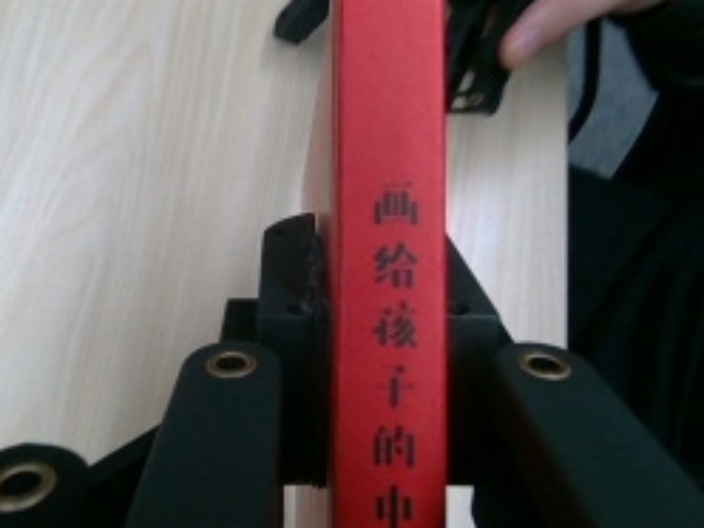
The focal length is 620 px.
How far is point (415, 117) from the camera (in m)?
0.072
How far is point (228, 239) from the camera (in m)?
0.303
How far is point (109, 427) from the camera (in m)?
0.268
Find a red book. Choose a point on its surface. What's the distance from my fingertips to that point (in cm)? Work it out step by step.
Where the fingertips would meet: at (347, 265), depth ≈ 11.4 cm
Red book: at (384, 217), depth ≈ 7.1 cm
Ahead = object depth − fingertip depth = 7.1 − 11.4 = -4.3 cm
Right of the fingertips ≈ 0.1 cm
Down from the fingertips ≈ -0.8 cm
Straight-line distance = √(ahead² + right² + down²) = √((-4.3)² + 0.1² + (-0.8)²) = 4.4 cm
